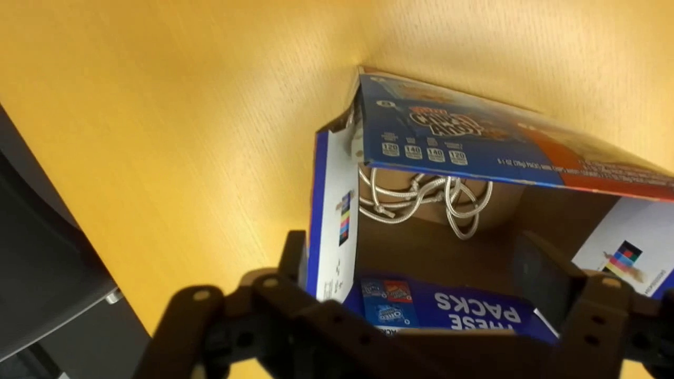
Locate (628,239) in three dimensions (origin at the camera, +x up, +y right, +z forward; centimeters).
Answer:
(-3.6, 21.6, 28.8)

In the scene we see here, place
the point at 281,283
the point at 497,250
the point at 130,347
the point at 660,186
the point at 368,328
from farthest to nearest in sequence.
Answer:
1. the point at 130,347
2. the point at 497,250
3. the point at 660,186
4. the point at 281,283
5. the point at 368,328

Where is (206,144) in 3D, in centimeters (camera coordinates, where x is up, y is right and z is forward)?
(5.7, -16.3, 47.4)

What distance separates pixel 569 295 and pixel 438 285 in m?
0.255

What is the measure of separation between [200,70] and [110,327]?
184.0cm

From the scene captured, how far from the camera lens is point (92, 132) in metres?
0.472

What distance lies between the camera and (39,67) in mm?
440

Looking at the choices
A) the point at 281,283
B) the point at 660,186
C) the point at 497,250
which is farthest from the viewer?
the point at 497,250

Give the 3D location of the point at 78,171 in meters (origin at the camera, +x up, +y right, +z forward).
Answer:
(0.025, -0.335, 0.496)

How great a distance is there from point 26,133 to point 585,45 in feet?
2.137

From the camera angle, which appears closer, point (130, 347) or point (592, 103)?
point (592, 103)

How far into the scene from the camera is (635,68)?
412 millimetres

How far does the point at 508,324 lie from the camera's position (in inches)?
13.56

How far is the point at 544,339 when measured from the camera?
338 mm

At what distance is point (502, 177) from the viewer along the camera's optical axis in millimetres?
233

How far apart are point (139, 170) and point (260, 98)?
0.615ft

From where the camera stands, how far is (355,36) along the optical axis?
0.411 metres

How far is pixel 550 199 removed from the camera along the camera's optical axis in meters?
0.415

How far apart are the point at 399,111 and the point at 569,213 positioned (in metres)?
0.209

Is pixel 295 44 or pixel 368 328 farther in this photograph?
pixel 295 44

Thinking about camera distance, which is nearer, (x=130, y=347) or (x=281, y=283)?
(x=281, y=283)

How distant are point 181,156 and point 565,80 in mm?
453

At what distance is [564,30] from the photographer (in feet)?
1.308
